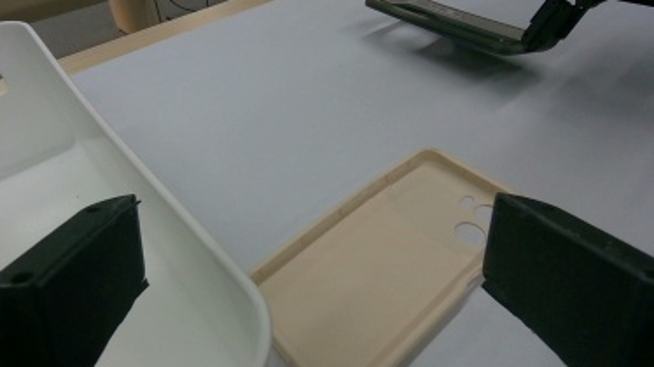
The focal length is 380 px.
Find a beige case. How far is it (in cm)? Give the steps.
Location: (364, 283)
Edges: (342, 203), (436, 328)
Apparent span = √((436 − 342)² + (328 − 203)²) = 156 px
Actual span ≈ 8.8 cm
Depth = focal length × actual span / apparent span = 380 × 8.8 / 156 = 21.4 cm
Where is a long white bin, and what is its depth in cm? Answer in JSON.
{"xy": [21, 158], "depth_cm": 28.4}
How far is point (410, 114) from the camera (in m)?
0.32
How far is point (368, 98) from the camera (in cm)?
33.3
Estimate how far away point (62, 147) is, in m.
0.30
